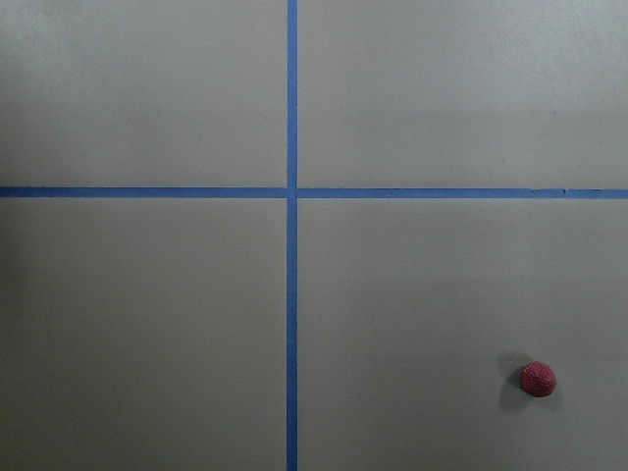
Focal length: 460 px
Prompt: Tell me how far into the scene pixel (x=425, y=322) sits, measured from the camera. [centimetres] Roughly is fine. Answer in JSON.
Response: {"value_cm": 43}

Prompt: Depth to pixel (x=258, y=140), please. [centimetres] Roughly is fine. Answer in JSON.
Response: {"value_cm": 44}

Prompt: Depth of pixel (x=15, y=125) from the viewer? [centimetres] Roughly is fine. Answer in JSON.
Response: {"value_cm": 43}

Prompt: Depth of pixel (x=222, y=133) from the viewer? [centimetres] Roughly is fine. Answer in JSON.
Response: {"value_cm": 44}

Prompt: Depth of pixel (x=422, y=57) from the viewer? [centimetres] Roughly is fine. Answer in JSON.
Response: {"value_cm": 45}

